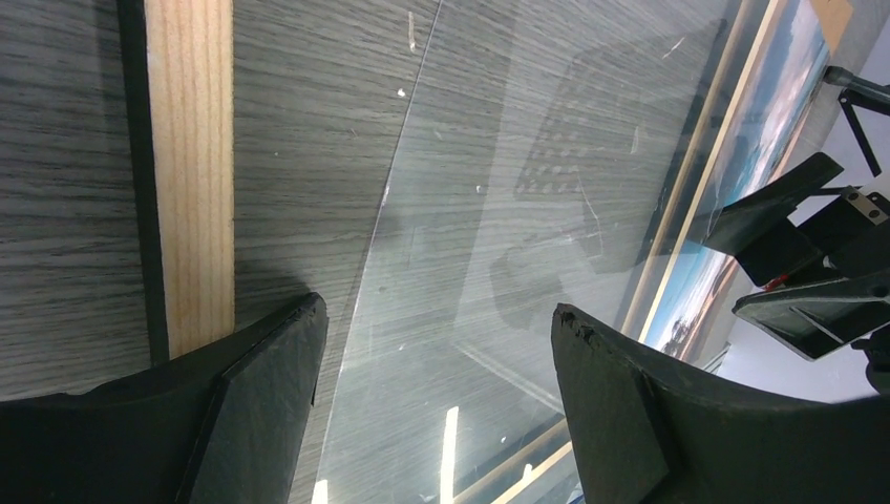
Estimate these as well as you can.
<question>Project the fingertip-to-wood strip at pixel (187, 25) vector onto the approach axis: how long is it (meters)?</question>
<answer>I'd say 0.009 m.</answer>
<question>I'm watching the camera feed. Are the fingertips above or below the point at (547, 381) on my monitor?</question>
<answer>In the image, the fingertips are above the point at (547, 381).</answer>
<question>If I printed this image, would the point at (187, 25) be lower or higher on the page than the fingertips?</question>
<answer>In the image, the point at (187, 25) appears higher than the fingertips.</answer>
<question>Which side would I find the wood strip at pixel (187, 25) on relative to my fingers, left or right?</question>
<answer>Easy: left.</answer>
